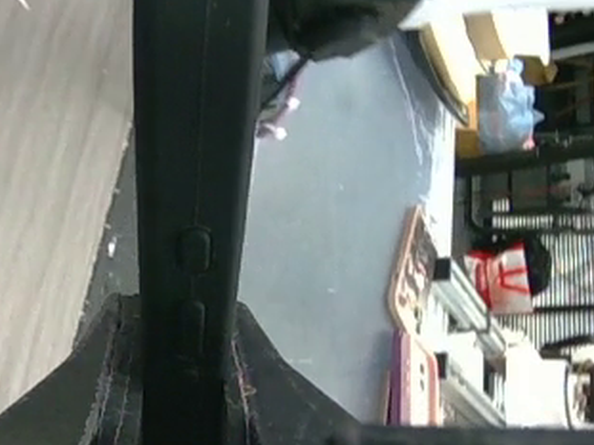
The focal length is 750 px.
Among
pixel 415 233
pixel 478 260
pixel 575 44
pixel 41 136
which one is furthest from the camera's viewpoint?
pixel 575 44

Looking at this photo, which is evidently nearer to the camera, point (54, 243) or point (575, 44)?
point (54, 243)

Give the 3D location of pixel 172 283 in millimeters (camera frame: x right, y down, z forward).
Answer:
(-15, 7, 89)

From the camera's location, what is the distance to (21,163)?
0.354 meters

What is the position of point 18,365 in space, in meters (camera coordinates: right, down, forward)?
(-0.131, 0.068, 0.340)

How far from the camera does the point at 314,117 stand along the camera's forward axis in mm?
661

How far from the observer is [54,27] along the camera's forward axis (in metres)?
0.385

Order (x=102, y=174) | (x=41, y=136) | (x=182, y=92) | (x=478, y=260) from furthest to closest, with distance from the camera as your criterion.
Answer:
(x=478, y=260)
(x=102, y=174)
(x=41, y=136)
(x=182, y=92)

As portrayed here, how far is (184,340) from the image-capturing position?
0.094 m

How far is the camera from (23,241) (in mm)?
350

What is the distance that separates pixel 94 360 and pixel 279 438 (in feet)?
0.116

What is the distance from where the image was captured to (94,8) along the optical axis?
416 millimetres

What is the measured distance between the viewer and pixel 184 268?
0.087 meters

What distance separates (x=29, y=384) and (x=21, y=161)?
108 millimetres

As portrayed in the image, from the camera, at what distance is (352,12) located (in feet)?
1.417

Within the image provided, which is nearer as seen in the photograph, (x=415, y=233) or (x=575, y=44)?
(x=415, y=233)

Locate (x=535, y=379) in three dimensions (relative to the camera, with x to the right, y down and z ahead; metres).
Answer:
(0.316, 0.210, 1.056)

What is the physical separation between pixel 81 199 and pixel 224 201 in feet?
1.068

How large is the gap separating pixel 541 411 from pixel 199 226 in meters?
1.051

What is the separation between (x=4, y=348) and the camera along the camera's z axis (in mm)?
334

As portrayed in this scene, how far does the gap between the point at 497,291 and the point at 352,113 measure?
3416 mm

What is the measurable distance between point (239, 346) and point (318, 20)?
35.6 cm
